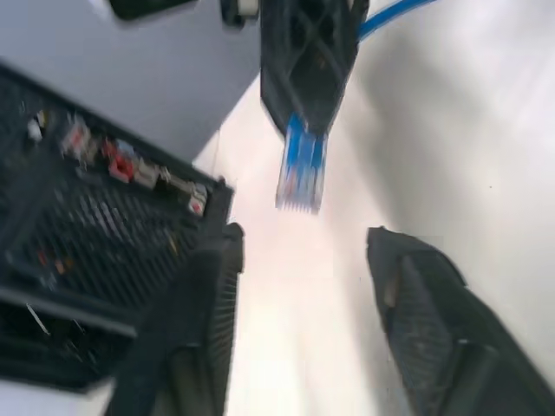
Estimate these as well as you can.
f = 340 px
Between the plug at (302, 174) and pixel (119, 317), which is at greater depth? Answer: pixel (119, 317)
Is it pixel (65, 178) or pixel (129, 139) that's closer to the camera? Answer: pixel (65, 178)
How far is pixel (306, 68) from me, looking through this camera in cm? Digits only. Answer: 9.0
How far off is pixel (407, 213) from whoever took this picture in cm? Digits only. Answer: 17.5
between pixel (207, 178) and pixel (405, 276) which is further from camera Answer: pixel (207, 178)
